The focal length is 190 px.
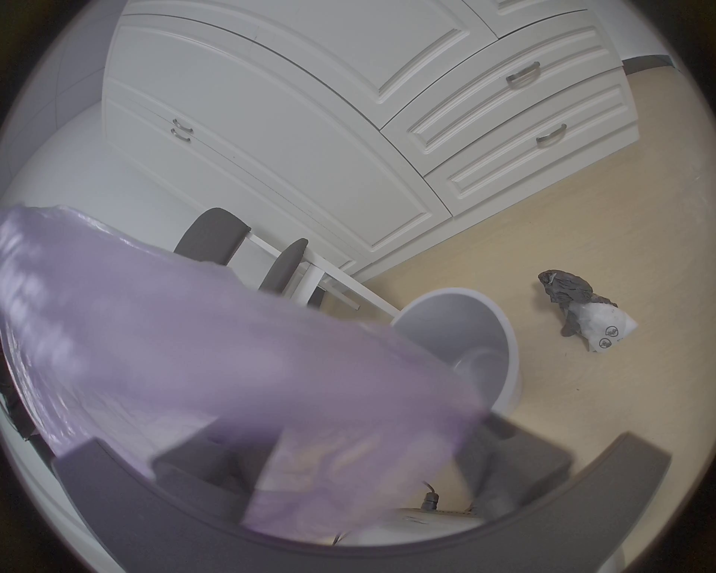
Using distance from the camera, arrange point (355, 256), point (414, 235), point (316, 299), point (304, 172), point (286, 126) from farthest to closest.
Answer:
point (316, 299) > point (355, 256) > point (414, 235) > point (304, 172) > point (286, 126)

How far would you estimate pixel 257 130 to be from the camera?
45.2 centimetres

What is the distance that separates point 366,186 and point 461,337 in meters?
0.51

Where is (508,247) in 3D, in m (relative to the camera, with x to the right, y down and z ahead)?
(0.434, -0.115, 0.467)

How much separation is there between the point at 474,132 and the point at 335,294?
0.79m

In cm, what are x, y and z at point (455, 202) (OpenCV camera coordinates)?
(31.2, -27.3, 55.1)

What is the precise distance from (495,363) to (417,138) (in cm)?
58.0

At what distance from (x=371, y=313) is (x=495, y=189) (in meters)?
0.65

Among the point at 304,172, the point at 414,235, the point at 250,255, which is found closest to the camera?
the point at 304,172

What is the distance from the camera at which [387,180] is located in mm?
545

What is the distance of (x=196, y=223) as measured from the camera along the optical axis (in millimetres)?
569

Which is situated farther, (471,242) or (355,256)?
(355,256)

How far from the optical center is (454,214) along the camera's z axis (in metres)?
0.59

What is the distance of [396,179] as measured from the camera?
539 millimetres

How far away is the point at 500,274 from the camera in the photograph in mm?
454

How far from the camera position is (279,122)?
16.95 inches

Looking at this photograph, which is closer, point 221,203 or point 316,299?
point 221,203

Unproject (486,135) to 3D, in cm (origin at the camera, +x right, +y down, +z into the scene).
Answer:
(33.6, -39.5, 36.7)

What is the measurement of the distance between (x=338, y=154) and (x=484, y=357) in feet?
2.17

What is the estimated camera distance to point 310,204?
0.67 metres

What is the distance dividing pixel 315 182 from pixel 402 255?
0.45 metres

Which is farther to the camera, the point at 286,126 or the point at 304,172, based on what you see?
the point at 304,172

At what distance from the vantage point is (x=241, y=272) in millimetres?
1029
